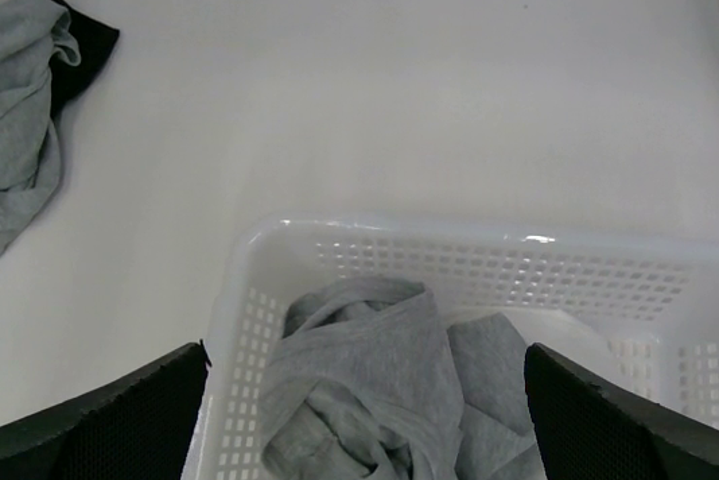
Operator: Which thirds line would the white basket near 702,321 have to cross the centre of the frame to reach: right or left?
Robot: left
Operator: In photo terms, if a rope tied to the grey garment near 2,153 is pulled rightwards, does the grey garment near 2,153 move toward the centre or away from the centre?
Robot: toward the centre
